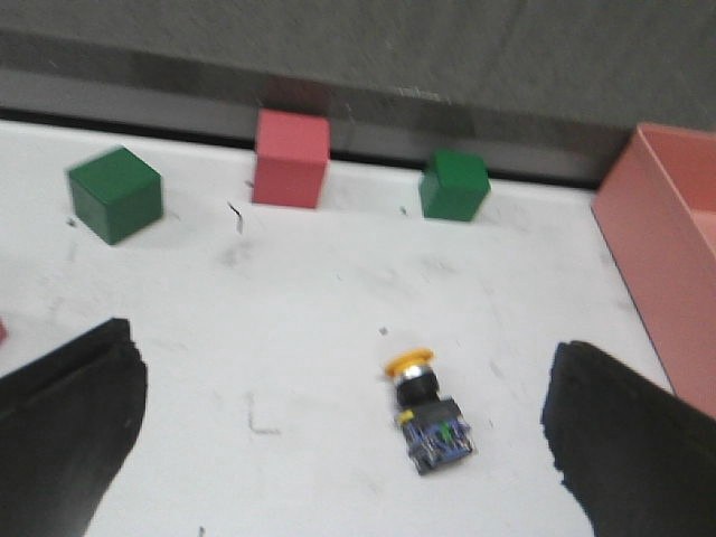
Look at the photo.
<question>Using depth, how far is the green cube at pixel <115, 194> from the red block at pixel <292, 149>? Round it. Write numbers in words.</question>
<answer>Fourteen centimetres.</answer>
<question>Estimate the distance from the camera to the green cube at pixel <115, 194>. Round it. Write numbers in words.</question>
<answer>Thirty-nine centimetres.</answer>
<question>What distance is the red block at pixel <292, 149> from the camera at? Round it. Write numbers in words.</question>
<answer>Forty-five centimetres.</answer>
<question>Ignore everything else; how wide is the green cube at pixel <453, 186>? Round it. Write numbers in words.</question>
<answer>Seven centimetres.</answer>
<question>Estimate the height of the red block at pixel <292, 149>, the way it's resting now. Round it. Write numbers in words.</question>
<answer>Six centimetres.</answer>
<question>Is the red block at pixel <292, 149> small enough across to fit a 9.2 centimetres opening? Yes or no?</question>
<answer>Yes.</answer>
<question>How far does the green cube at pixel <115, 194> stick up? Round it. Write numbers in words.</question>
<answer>Five centimetres.</answer>
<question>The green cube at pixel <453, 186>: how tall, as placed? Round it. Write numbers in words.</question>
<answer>Five centimetres.</answer>
